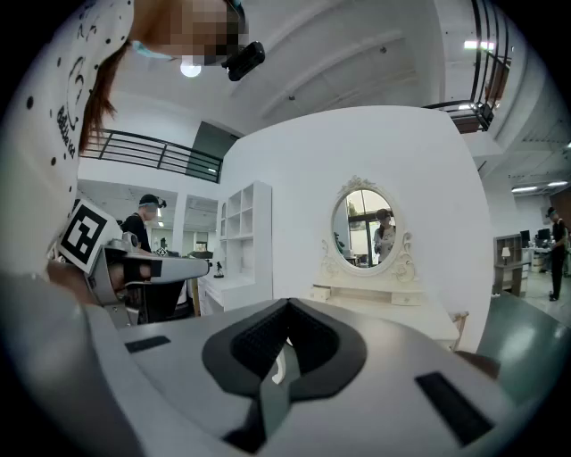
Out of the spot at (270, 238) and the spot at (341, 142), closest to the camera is the spot at (341, 142).
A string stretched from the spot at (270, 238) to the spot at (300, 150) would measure 106 cm.
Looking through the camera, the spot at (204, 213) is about 388 cm away.
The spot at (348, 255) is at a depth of 94 cm.
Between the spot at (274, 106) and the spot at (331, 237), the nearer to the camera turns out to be the spot at (331, 237).
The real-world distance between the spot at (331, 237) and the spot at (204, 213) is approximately 417 cm.
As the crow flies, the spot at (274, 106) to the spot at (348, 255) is 565 cm.
